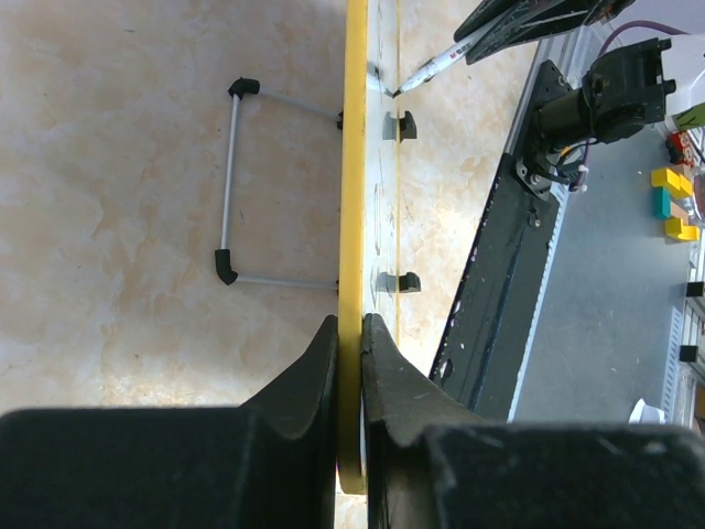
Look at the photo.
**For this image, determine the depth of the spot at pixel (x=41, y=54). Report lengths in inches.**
About 11.3 inches

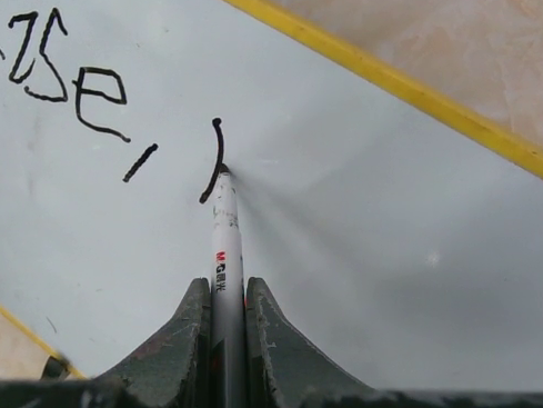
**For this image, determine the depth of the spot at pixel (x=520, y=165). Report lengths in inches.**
About 5.4 inches

